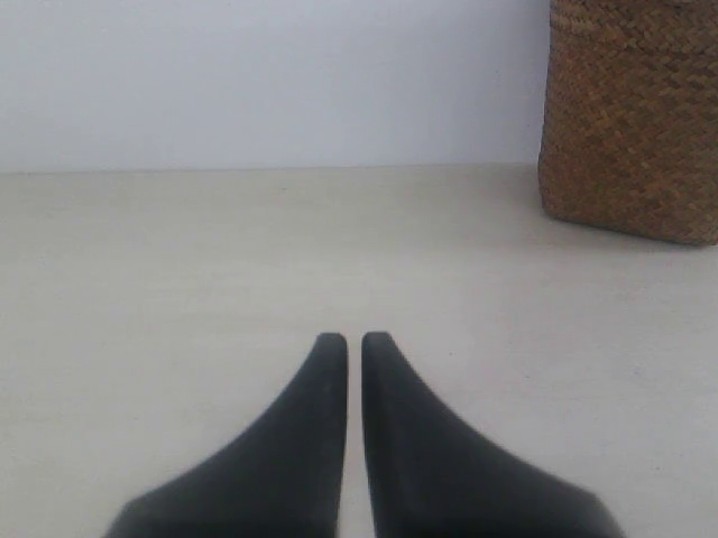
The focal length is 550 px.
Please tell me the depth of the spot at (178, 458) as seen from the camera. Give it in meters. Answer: That's 0.334 meters.
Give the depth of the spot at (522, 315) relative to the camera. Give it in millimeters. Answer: Depth: 444 millimeters.
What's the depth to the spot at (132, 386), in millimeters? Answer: Maybe 385 millimeters.
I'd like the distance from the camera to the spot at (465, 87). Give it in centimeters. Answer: Estimated at 62.6 centimeters.
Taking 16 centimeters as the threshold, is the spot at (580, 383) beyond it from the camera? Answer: Yes
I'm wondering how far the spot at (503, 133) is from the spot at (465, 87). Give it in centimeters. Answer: I get 7.6 centimeters.
